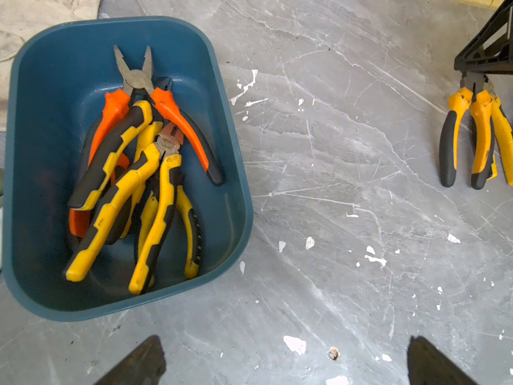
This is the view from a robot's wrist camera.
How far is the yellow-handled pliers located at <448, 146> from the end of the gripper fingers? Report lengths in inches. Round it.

12 inches in a straight line.

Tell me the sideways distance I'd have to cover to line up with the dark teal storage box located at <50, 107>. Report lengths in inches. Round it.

Roughly 8 inches left.

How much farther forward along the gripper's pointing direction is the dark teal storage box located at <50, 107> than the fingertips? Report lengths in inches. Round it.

Something like 7 inches.

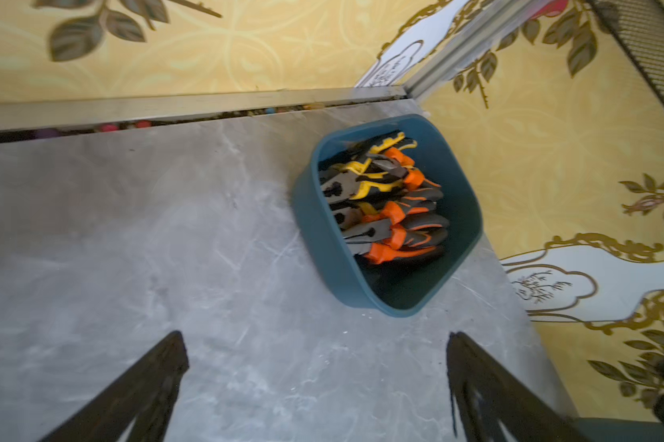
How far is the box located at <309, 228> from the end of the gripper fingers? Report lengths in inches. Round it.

6 inches in a straight line.

